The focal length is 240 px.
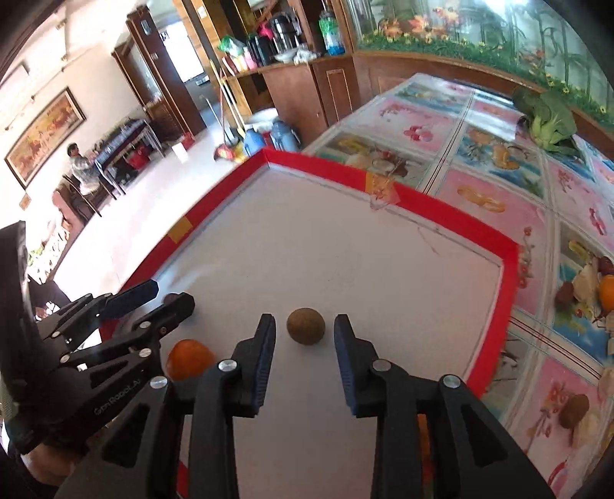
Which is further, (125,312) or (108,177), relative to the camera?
(108,177)

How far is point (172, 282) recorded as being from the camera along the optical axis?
7.57 inches

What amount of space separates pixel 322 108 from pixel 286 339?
56.42 inches

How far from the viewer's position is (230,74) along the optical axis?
134.0 centimetres

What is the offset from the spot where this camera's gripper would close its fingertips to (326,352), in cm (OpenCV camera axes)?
(1.2, 1.9, 0.5)

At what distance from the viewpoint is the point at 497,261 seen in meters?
0.132

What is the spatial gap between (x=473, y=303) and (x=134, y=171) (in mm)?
4181

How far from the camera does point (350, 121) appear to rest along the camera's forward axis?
286 mm

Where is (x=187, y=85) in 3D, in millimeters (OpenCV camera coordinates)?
(-1931, -2869, 2740)

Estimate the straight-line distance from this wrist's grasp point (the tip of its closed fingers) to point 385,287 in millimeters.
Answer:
59

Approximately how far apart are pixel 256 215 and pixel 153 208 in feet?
7.435

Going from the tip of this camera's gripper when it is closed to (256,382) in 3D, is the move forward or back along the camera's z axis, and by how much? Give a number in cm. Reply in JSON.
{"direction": "back", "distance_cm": 5.7}

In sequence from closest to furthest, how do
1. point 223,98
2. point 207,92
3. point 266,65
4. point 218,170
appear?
point 266,65 < point 223,98 < point 218,170 < point 207,92

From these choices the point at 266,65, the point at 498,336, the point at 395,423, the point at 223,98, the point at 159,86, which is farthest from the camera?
the point at 159,86

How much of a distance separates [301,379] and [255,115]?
6.472ft

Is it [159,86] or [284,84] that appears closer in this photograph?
[284,84]

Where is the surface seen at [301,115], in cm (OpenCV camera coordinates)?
(-2.0, -93.8, 134.2)

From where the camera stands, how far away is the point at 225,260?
19.0 centimetres

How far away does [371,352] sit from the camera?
86mm

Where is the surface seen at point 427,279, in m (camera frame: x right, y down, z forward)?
(0.083, 0.013, 0.144)

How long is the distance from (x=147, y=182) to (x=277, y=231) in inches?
123.21

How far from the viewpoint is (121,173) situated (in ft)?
8.616

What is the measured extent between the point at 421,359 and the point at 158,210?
91.04 inches

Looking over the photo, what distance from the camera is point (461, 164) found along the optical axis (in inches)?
8.09

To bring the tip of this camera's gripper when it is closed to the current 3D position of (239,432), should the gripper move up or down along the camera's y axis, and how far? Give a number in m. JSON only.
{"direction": "down", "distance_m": 0.072}

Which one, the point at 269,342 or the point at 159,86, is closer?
the point at 269,342

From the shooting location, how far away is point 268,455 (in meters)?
0.104
